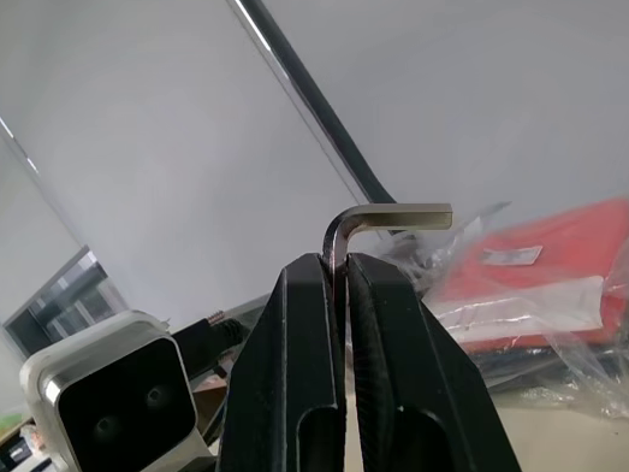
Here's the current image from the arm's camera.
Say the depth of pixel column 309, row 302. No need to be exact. 7 centimetres
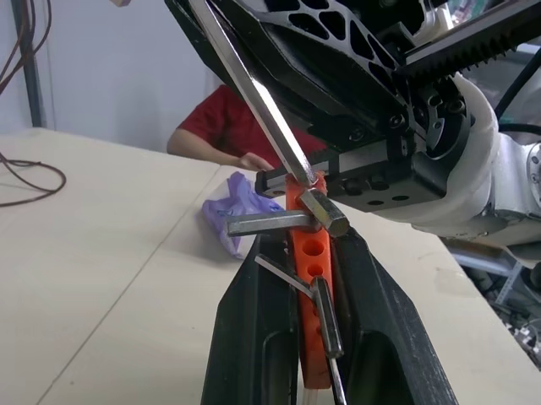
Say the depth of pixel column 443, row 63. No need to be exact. 10 centimetres
